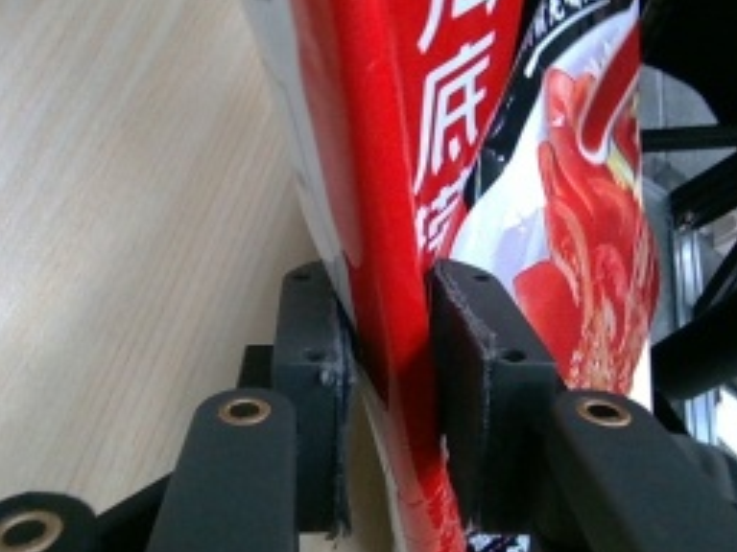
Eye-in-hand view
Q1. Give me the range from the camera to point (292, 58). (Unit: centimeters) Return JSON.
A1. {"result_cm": 6.6}

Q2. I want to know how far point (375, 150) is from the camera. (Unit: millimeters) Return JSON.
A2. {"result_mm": 69}

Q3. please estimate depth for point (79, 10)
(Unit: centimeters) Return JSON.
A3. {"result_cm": 16.7}

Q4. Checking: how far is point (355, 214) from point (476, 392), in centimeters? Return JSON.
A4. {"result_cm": 2.6}

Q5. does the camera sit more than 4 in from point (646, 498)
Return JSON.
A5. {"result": false}

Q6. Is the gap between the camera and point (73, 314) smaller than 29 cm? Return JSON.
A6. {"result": true}

